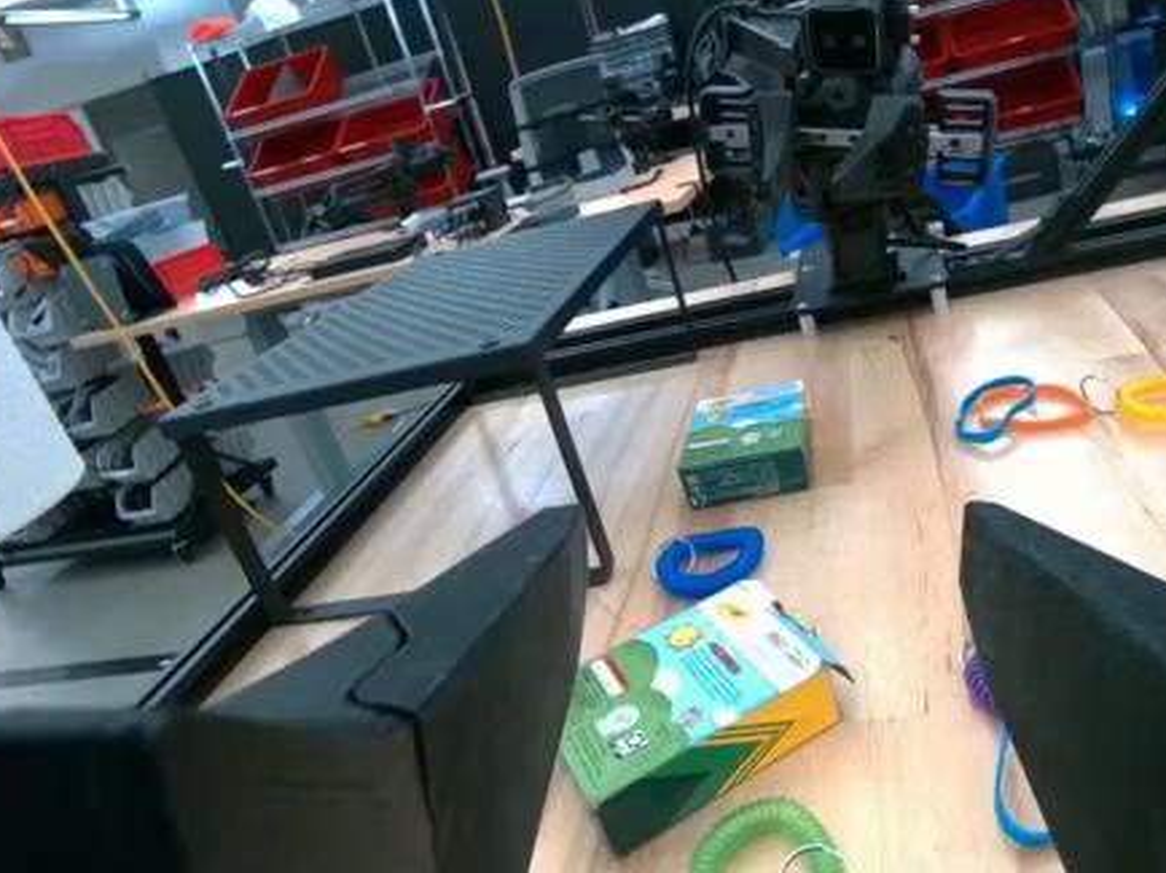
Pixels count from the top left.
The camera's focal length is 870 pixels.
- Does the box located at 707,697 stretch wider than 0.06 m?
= yes
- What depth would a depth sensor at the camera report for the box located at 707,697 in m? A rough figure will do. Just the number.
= 0.32
